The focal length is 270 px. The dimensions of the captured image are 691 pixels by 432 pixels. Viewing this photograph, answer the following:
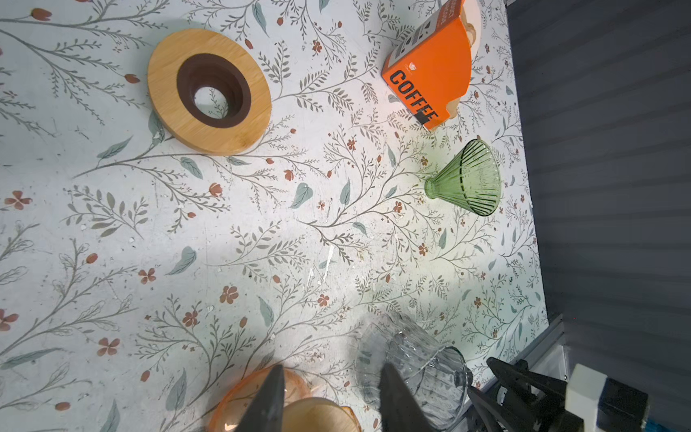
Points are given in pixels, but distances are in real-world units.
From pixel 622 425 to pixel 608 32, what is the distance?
0.657m

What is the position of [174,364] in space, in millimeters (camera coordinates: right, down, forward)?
(-146, 118, 222)

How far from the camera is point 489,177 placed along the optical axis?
0.400 m

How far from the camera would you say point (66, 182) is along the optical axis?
19.2 centimetres

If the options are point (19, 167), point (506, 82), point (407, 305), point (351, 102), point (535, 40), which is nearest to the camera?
point (19, 167)

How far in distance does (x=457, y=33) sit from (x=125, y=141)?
34.0 cm

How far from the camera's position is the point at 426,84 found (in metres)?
0.372

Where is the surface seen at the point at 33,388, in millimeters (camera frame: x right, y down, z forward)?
(-216, 111, 174)

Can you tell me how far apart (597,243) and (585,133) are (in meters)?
0.220

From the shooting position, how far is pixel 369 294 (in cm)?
34.9

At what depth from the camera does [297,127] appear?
1.011ft

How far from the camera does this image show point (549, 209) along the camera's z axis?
26.65 inches

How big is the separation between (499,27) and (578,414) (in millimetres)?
645

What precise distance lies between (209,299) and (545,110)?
77.3cm

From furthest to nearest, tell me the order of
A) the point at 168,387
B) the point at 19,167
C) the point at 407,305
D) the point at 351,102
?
the point at 407,305 > the point at 351,102 > the point at 168,387 > the point at 19,167

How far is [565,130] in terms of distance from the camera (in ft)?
2.078

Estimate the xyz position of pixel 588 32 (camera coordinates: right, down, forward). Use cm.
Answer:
(48.6, -34.4, 58.5)

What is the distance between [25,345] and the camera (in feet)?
0.569

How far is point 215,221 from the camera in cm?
25.0

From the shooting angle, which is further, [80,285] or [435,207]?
[435,207]

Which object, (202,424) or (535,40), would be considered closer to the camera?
(202,424)

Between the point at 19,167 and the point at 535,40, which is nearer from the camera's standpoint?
the point at 19,167
